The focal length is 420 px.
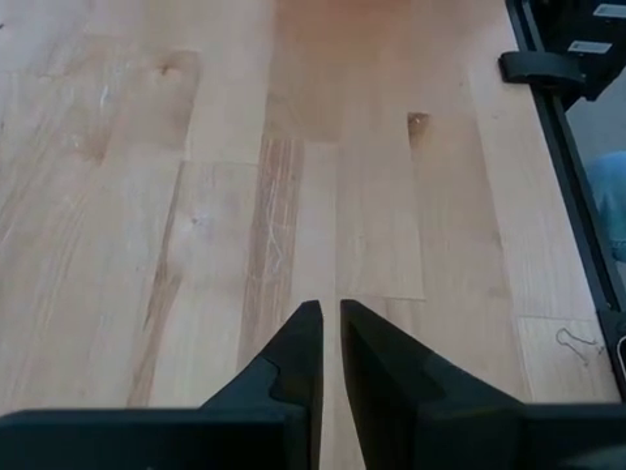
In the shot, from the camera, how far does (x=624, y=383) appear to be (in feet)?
0.660

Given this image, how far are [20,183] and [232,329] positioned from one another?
153mm

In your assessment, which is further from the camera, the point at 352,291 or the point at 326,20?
the point at 326,20

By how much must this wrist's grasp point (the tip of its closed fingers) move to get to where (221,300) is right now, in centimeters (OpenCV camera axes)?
(-5.0, 1.3, 10.0)

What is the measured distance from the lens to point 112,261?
8.46 inches

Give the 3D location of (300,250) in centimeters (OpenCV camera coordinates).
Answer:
(-0.7, 0.8, 22.8)

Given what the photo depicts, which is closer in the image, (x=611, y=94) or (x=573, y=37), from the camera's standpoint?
(x=573, y=37)

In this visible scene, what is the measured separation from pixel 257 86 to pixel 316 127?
52 mm

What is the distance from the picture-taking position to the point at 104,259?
8.48 inches

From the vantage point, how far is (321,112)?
0.910 ft

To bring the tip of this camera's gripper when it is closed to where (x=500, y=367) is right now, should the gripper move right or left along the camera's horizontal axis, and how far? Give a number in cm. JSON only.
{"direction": "right", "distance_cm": 8.6}

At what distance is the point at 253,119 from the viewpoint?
27.0cm

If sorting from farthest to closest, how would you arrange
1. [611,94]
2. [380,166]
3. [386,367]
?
[611,94]
[380,166]
[386,367]

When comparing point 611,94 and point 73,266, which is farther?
point 611,94

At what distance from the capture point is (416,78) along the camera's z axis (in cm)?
30.0

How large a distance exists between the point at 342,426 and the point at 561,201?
18.5 cm

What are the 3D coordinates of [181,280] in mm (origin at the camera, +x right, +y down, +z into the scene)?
(-68, 23, 214)

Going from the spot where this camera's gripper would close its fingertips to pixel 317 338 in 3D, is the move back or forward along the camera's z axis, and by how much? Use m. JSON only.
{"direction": "back", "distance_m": 0.027}

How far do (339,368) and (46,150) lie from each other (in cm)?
21.3

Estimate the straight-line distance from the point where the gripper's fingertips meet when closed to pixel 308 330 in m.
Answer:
0.025

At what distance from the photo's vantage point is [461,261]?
23.3 centimetres

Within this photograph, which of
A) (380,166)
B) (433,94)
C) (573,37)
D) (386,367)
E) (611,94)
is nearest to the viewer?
(386,367)

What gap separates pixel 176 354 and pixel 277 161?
4.92 inches

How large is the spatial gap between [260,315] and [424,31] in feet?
0.829

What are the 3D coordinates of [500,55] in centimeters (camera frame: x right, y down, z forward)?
(13.7, -13.2, 31.9)

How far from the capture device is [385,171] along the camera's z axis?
25.9 cm

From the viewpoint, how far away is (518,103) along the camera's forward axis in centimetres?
29.6
